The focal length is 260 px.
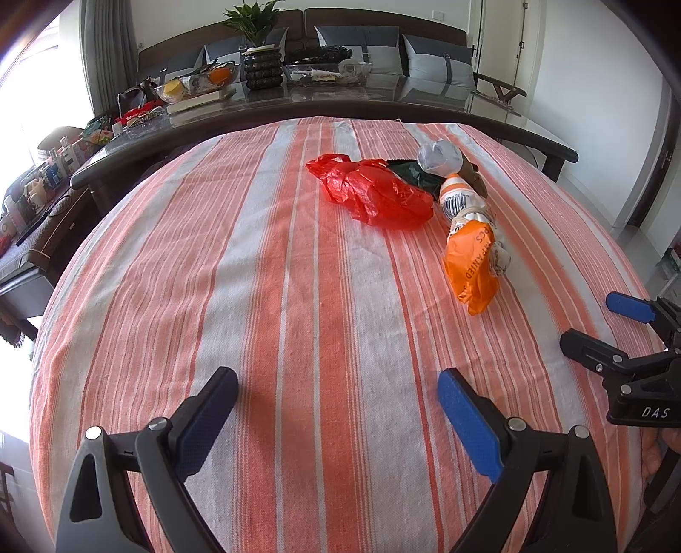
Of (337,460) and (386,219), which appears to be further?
(386,219)

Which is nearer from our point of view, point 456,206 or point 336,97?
point 456,206

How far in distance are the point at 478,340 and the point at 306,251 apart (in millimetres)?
116

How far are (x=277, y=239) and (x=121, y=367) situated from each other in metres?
0.131

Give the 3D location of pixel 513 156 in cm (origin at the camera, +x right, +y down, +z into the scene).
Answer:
(26.9, -20.7, 28.4)

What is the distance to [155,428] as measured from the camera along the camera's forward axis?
61 mm

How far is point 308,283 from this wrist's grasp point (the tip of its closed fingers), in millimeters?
46

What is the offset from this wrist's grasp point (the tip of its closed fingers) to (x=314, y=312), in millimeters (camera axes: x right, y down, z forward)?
(-11, -25, 5)

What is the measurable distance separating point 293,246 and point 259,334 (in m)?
0.065

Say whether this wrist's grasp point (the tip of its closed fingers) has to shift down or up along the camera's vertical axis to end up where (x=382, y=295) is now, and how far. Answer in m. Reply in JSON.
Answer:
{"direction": "up", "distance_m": 0.034}

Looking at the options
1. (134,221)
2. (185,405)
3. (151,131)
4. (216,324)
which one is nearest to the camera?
(185,405)

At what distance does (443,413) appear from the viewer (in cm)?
10.2

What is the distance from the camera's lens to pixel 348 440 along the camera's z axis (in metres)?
0.097

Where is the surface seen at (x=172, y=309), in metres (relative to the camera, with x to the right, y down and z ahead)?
(-0.098, 0.009, 0.135)

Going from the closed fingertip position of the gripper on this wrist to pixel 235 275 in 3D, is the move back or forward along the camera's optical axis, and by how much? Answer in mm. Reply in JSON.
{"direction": "forward", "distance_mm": 20}

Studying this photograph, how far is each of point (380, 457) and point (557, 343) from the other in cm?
13.2

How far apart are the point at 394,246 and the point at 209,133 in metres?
0.393

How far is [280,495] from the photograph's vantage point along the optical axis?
81 millimetres

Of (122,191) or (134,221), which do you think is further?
(122,191)

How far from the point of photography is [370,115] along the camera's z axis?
36.5cm

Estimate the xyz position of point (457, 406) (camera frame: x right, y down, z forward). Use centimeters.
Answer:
(4.8, 4.5, 8.9)

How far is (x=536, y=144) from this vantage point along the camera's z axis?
0.412 m

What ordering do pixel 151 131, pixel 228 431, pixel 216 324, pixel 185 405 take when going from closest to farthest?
pixel 185 405 → pixel 228 431 → pixel 216 324 → pixel 151 131

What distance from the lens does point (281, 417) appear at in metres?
0.103

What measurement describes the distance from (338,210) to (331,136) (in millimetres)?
171

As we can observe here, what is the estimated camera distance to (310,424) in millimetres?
101

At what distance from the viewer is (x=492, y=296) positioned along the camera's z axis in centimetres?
11.9
